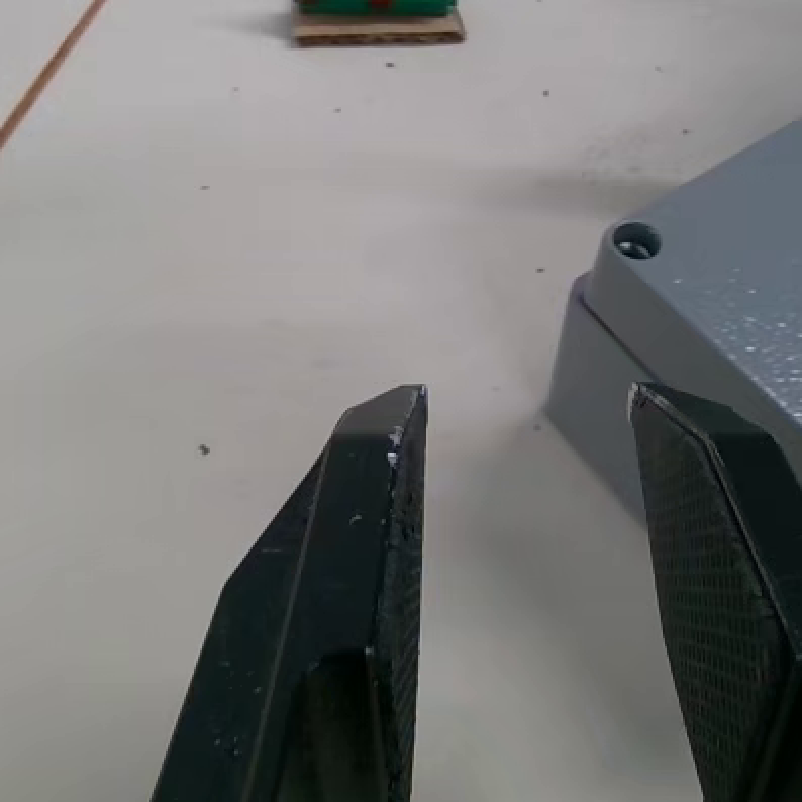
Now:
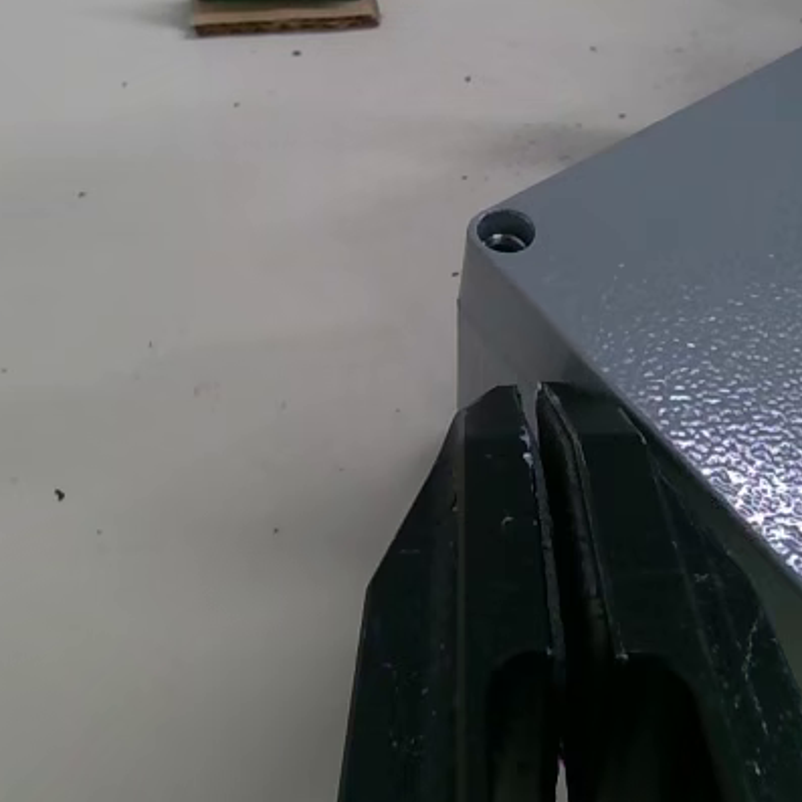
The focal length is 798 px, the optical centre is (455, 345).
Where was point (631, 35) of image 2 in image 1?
[693, 57]
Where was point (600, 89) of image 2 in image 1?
[666, 107]
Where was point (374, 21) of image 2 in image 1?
[460, 37]
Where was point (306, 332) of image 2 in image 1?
[412, 316]
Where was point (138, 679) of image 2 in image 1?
hidden
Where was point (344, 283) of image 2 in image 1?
[444, 274]
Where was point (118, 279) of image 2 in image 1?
[243, 264]
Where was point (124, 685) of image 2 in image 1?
hidden
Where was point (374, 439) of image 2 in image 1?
[476, 410]
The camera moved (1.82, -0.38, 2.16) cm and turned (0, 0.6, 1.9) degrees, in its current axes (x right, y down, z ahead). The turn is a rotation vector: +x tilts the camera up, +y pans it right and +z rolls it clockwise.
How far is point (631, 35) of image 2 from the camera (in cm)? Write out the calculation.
Match in image 1: (693, 57)
Lens distortion: small
Without the rotation = (693, 57) rotated by (0, -0.6, -1.9) degrees = (674, 50)
Disparity in x = 674 − 631 = 43 px
Pixels from centre = 674 − 455 = 219 px
Depth = (focal length × move right − pixels from centre × move ahead) / disparity = (798 × 1.82 − 219 × 2.16) / 43 = (1452.36 − 473.04) / 43 = 979.32 / 43 = 22.8 cm
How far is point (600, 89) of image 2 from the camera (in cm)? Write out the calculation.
Match in image 1: (666, 107)
Lens distortion: small
Without the rotation = (666, 107) rotated by (0, -0.6, -1.9) degrees = (649, 101)
Disparity in x = 649 − 600 = 49 px
Pixels from centre = 649 − 455 = 194 px
Depth = (focal length × move right − pixels from centre × move ahead) / disparity = (798 × 1.82 − 194 × 2.16) / 49 = (1452.36 − 419.04) / 49 = 1033.32 / 49 = 21.1 cm
